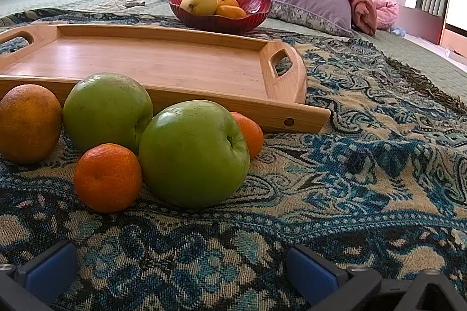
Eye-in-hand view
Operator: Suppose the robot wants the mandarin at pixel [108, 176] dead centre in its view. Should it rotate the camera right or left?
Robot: left
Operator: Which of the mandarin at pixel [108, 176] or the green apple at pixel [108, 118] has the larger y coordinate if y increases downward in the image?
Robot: the mandarin
